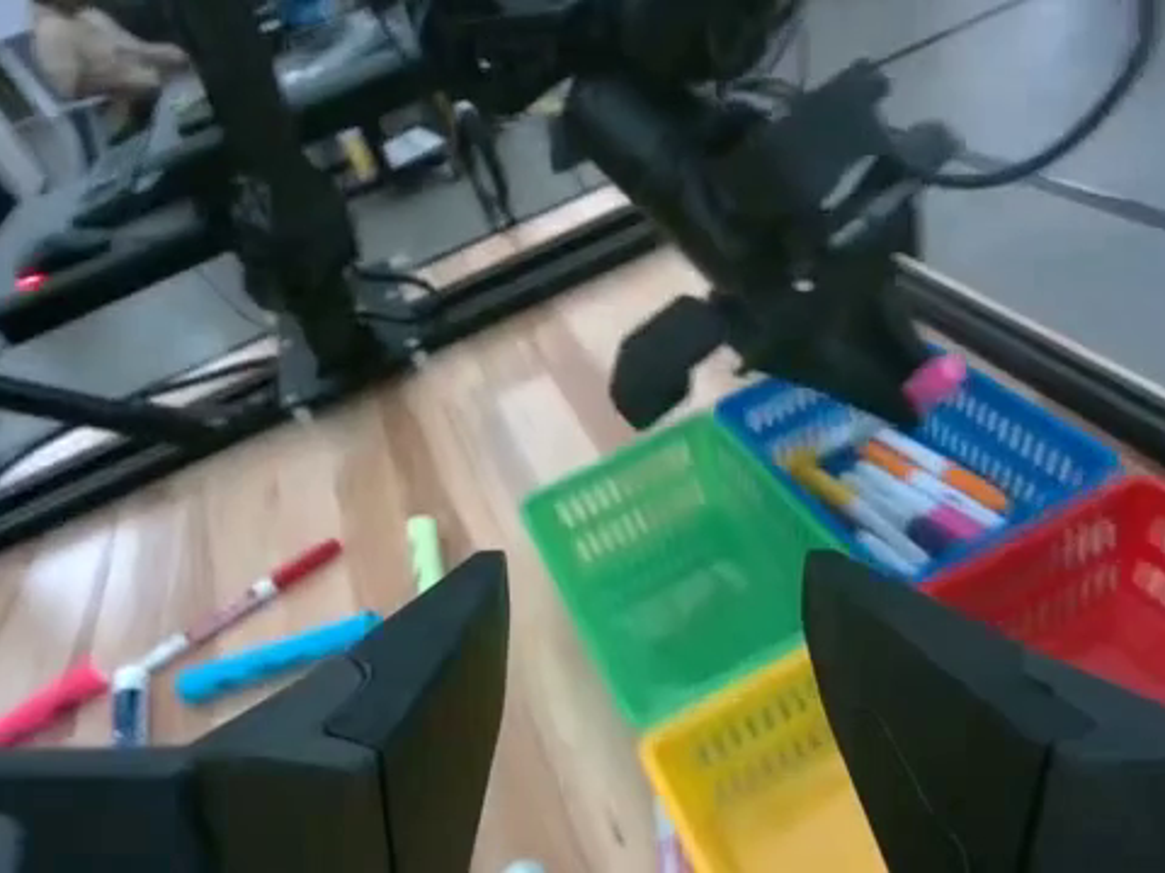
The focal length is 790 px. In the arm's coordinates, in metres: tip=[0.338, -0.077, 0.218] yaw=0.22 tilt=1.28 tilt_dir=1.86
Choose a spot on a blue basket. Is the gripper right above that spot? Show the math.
Blue basket: at (991, 428)
Where the gripper would land: below the picture
Gap right in the picture ≈ 0.145 m
Gap up in the picture ≈ 0.225 m
Picture right, in the arm's axes = (cos(yaw), sin(yaw)) = (cos(0.22), sin(0.22)) = (0.976, 0.218)
Picture up, in the arm's axes = (-sin(yaw), cos(yaw)) = (-0.218, 0.976)
Move = gap right × picture right + gap up × picture up = 0.145 × (0.976, 0.218) + 0.225 × (-0.218, 0.976) = (0.092, 0.251) m
New position = tip + move = (0.338, -0.077) + (0.092, 0.251) = (0.430, 0.174) m
Distance to move = √(0.092² + 0.251²) = 0.267 m
Lined up (within 0.02 m)? 0.267 ≥ 0.02, so no
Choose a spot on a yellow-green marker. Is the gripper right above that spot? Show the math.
Yellow-green marker: at (423, 525)
Where the gripper would land: below the picture
Gap right in the picture ≈ -0.164 m
Gap up in the picture ≈ 0.270 m
Picture right, in the arm's axes = (cos(yaw), sin(yaw)) = (cos(0.22), sin(0.22)) = (0.976, 0.218)
Picture up, in the arm's axes = (-sin(yaw), cos(yaw)) = (-0.218, 0.976)
Move = gap right × picture right + gap up × picture up = -0.164 × (0.976, 0.218) + 0.270 × (-0.218, 0.976) = (-0.219, 0.228) m
New position = tip + move = (0.338, -0.077) + (-0.219, 0.228) = (0.119, 0.151) m
Distance to move = √((-0.219)² + 0.228²) = 0.316 m
Lined up (within 0.02 m)? 0.316 ≥ 0.02, so no
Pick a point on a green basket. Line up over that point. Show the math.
Green basket: at (671, 532)
Where the gripper would land: below the picture
Gap right in the picture ≈ -0.017 m
Gap up in the picture ≈ 0.236 m
Picture right, in the arm's axes = (cos(yaw), sin(yaw)) = (cos(0.22), sin(0.22)) = (0.976, 0.218)
Picture up, in the arm's axes = (-sin(yaw), cos(yaw)) = (-0.218, 0.976)
Move = gap right × picture right + gap up × picture up = -0.017 × (0.976, 0.218) + 0.236 × (-0.218, 0.976) = (-0.068, 0.227) m
New position = tip + move = (0.338, -0.077) + (-0.068, 0.227) = (0.270, 0.150) m
Distance to move = √((-0.068)² + 0.227²) = 0.237 m
Lined up before the move (within 0.02 m)? 0.237 ≥ 0.02, so no
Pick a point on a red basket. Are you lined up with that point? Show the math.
Red basket: at (1141, 585)
Where the gripper would land: below the picture
Gap right in the picture ≈ 0.174 m
Gap up in the picture ≈ 0.142 m
Picture right, in the arm's axes = (cos(yaw), sin(yaw)) = (cos(0.22), sin(0.22)) = (0.976, 0.218)
Picture up, in the arm's axes = (-sin(yaw), cos(yaw)) = (-0.218, 0.976)
Move = gap right × picture right + gap up × picture up = 0.174 × (0.976, 0.218) + 0.142 × (-0.218, 0.976) = (0.139, 0.177) m
New position = tip + move = (0.338, -0.077) + (0.139, 0.177) = (0.477, 0.100) m
Distance to move = √(0.139² + 0.177²) = 0.225 m
Lined up (within 0.02 m)? 0.225 ≥ 0.02, so no
